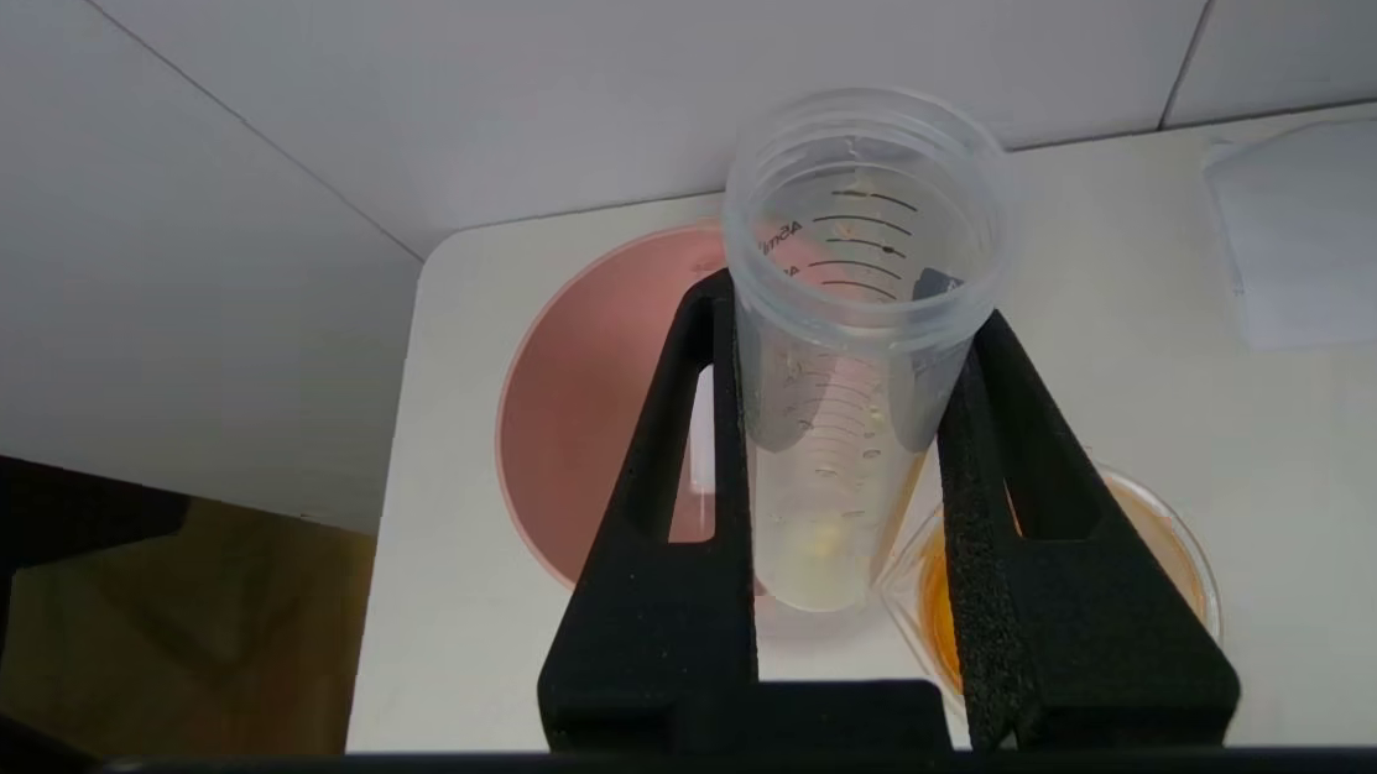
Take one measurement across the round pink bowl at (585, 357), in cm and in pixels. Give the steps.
Real size ~ 12.4 cm
Opposite edges: (517, 528), (655, 234)
Size in pixels = sqrt((655 - 517)**2 + (528 - 234)**2) = 325 px
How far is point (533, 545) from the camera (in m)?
0.28
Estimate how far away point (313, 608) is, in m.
1.21
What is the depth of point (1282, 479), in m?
0.31
